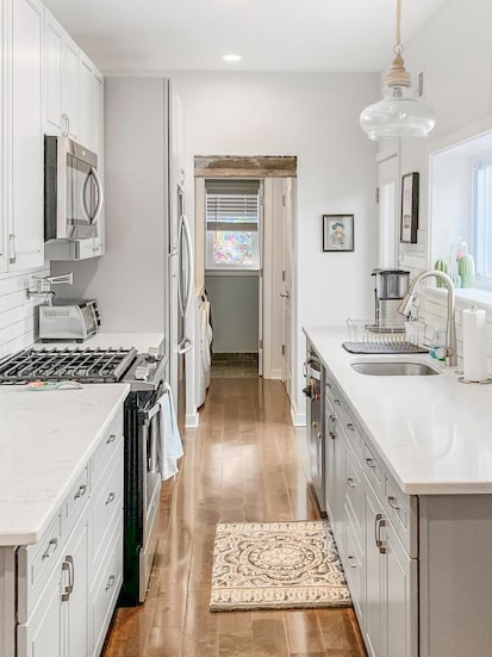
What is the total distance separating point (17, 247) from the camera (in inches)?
127

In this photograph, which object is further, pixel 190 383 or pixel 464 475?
pixel 190 383

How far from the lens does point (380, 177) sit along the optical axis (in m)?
6.85

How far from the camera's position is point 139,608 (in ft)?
11.5

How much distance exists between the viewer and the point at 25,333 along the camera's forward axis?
458cm

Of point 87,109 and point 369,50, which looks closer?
point 87,109

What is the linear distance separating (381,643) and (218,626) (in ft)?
3.08

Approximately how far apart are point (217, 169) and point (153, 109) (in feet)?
5.40

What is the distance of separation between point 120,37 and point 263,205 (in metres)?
3.72

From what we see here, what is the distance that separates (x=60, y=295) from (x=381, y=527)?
3.22 metres

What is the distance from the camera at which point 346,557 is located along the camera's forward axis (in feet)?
11.7

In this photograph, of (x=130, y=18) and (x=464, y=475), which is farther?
(x=130, y=18)

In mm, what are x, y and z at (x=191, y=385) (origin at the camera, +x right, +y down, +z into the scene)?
(-413, 433, 7057)

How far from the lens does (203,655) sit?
10.2ft

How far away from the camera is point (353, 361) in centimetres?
420

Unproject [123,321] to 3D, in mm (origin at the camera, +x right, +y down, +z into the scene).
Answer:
(-694, -39, 5332)

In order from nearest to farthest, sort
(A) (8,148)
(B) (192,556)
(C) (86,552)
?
(C) (86,552) < (A) (8,148) < (B) (192,556)

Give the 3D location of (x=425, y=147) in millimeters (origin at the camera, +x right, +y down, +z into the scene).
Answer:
(985, -989, 5130)

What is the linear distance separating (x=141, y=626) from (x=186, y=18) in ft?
10.9

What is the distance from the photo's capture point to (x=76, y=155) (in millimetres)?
4055

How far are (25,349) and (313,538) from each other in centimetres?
164

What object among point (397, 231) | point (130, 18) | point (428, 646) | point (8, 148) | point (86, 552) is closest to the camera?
point (428, 646)

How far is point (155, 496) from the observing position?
4057mm
